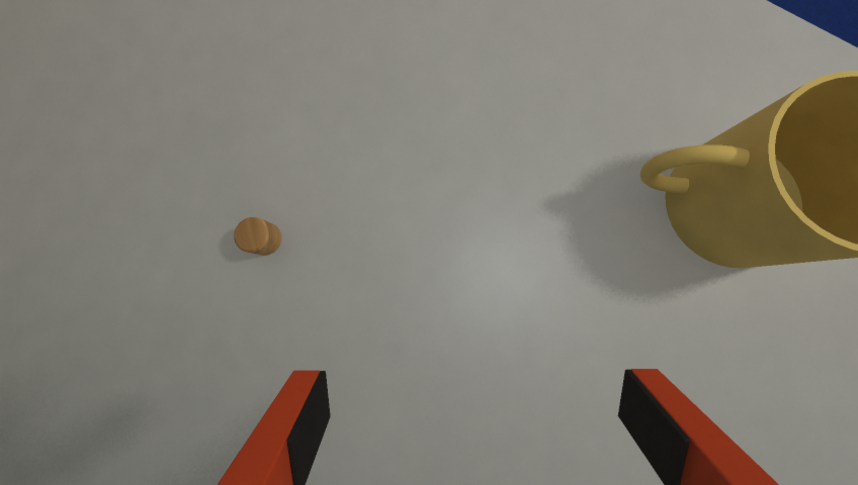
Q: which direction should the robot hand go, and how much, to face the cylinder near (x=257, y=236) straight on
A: Left 0.130 meters / up 0.007 meters.
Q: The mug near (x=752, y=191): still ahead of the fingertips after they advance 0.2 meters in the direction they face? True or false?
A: False.
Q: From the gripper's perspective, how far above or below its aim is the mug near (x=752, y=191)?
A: Up 0.044 meters.
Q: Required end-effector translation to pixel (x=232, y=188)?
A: Left 0.163 meters / up 0.035 meters / forward 0.183 meters.
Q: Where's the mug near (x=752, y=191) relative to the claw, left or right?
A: Right.
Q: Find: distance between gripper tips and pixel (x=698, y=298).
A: Around 0.220 meters.
